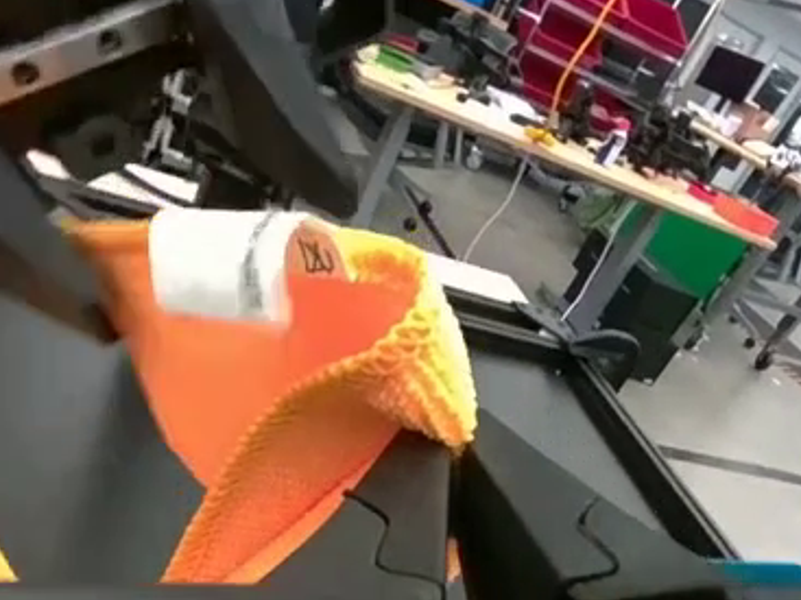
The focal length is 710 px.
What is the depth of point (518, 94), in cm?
260.6
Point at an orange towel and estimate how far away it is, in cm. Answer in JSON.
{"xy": [363, 387], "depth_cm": 9.6}
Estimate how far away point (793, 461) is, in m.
2.816
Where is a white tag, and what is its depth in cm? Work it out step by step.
Location: (217, 249)
Edge pixels: (232, 318), (236, 211)
Apparent size = sqrt((236 - 232)^2 + (318 - 211)^2) = 107 px
Actual size ≈ 1.7 cm
Distance from the camera = focal length * actual size / apparent size = 710 * 1.7 / 107 = 11.3 cm
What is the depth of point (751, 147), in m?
3.337
